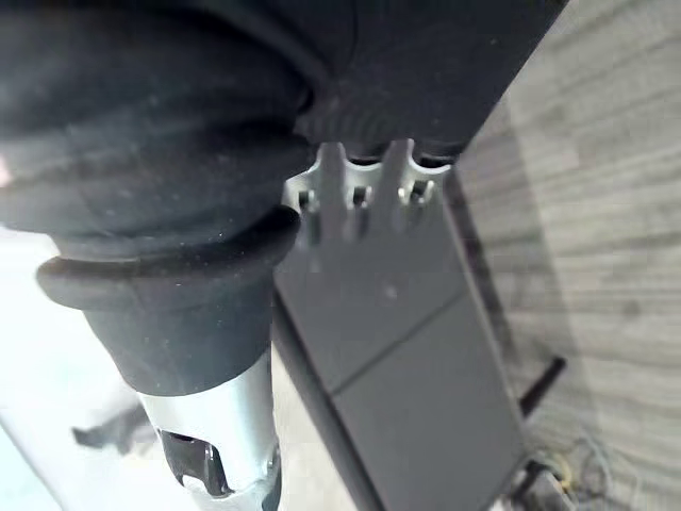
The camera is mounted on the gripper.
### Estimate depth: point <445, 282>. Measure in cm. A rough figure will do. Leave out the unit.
51

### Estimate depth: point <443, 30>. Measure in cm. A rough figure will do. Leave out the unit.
5

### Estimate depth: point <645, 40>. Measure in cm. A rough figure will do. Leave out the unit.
42

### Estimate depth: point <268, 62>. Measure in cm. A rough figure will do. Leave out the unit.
5

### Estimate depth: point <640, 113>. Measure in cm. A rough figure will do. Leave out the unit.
46

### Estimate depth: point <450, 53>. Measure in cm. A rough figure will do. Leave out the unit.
6

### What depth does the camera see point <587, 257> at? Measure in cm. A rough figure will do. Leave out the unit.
61

